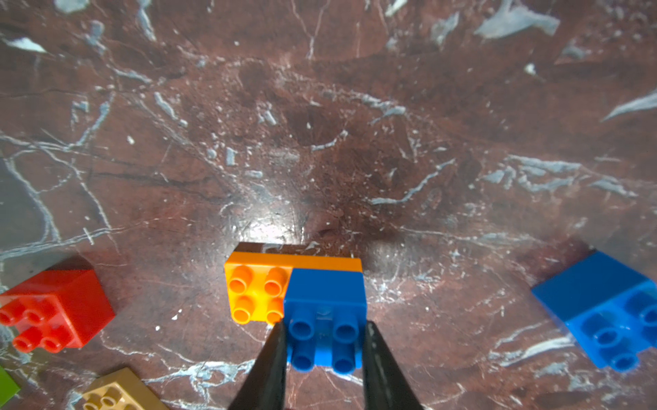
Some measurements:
Question: Keeping the tan brick located at <117, 392> fixed, does the gripper need to slide rightward to come in line with it? (Y/N)
Answer: N

Question: Toward the orange brick located at <254, 294> in the image: is the tan brick located at <117, 392> moved up or down?
Answer: up

Question: is the tan brick located at <117, 392> left or right of the blue brick located at <325, 302> in this picture?
Answer: left

